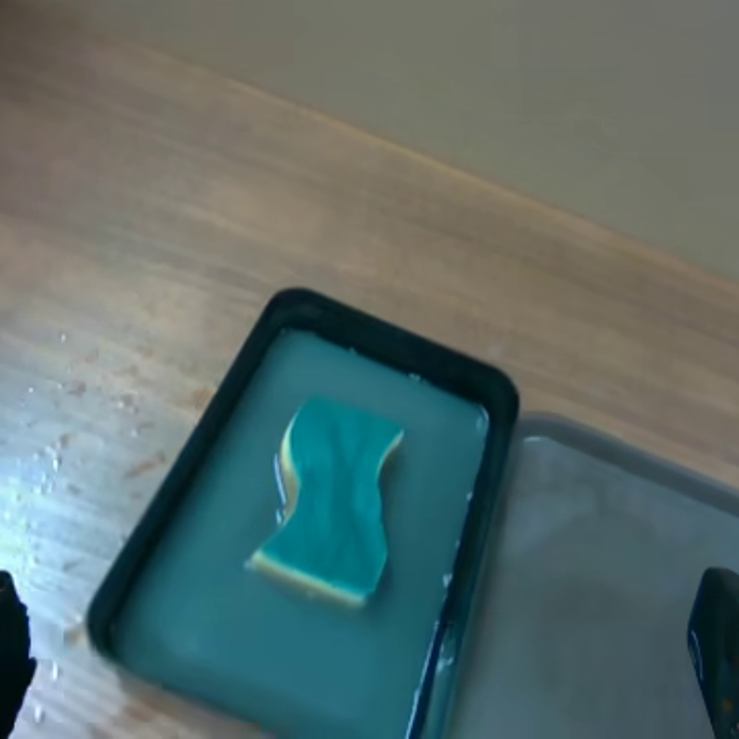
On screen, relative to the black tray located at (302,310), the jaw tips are lower.
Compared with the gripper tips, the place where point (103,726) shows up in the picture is lower.
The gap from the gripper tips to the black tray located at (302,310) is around 39 cm.
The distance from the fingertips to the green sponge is 29 cm.
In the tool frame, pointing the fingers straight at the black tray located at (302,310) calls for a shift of 4 cm to the left and 10 cm down.
